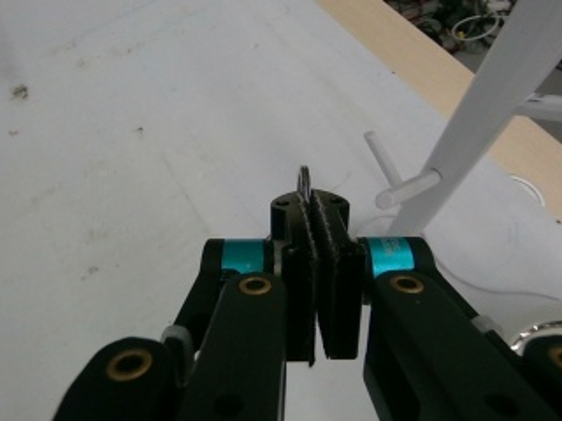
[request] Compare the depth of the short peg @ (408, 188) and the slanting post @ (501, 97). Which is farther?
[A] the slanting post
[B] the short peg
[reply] B
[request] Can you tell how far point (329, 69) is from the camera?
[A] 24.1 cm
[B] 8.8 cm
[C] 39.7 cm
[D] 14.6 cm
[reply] C
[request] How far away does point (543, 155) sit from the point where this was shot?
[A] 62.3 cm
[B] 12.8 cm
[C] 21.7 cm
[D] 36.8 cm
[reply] D
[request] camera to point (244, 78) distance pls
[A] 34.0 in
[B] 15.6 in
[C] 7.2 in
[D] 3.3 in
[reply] B
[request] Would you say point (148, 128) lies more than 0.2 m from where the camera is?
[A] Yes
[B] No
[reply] A
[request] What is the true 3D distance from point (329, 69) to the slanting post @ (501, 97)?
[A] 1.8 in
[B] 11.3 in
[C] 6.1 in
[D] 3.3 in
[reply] B
